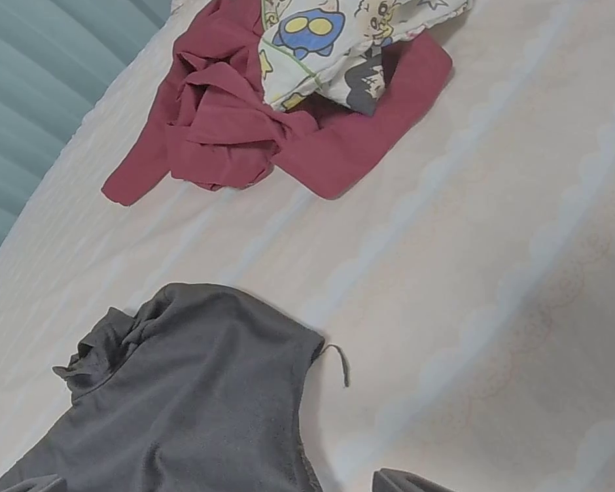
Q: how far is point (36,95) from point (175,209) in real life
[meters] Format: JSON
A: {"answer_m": 1.266}
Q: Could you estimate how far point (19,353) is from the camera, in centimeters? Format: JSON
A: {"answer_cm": 39.7}
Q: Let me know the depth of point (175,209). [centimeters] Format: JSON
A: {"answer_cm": 34.3}
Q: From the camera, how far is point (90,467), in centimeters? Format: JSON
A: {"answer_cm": 21.1}
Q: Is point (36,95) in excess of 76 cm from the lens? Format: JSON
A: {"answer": true}
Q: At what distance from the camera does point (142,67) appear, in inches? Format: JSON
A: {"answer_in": 31.0}
